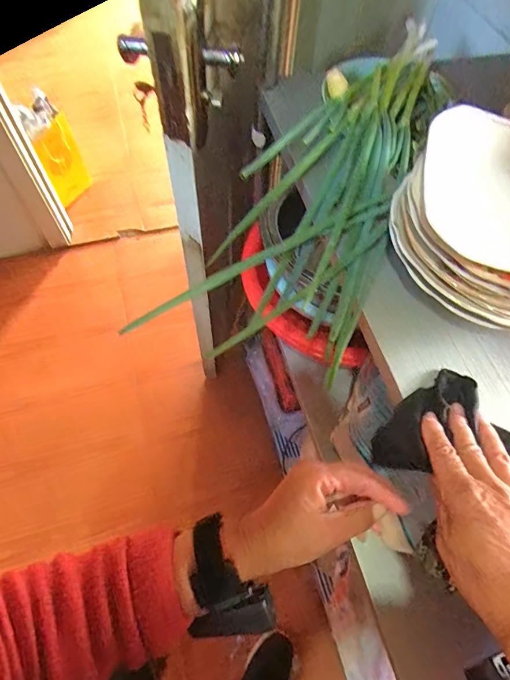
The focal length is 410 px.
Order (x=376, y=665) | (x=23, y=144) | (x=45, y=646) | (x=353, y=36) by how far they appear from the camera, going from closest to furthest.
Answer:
(x=45, y=646) → (x=376, y=665) → (x=353, y=36) → (x=23, y=144)

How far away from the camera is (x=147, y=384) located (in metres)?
1.286

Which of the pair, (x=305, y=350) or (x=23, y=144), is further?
(x=23, y=144)

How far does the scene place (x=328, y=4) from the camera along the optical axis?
1056mm

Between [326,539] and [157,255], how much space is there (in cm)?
137.4

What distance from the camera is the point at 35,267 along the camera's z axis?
1390mm

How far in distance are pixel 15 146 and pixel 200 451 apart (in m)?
1.265

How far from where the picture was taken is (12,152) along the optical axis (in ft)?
4.684

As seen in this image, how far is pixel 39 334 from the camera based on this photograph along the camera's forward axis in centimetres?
133.4

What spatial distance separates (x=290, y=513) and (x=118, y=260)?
4.376 feet

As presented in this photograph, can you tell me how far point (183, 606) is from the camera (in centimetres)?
30.6

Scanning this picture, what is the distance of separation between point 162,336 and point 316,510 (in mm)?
1082

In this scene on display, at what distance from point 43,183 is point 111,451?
42.33 inches

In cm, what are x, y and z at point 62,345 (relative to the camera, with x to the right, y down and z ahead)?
(-63.5, 1.8, 133.5)

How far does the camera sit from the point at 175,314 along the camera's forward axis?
52.93 inches

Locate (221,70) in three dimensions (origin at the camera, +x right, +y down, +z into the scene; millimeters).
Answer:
(-46, -368, 554)

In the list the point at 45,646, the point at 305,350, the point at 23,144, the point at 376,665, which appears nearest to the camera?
the point at 45,646

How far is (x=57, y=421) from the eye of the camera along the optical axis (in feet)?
4.093

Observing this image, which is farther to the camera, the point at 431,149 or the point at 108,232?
the point at 108,232

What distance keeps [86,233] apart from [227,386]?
81.4 centimetres

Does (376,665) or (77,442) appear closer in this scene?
(376,665)

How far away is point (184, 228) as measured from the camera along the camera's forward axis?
2.273ft

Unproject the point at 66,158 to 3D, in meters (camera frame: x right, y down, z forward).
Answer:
(-0.653, -0.629, 1.406)
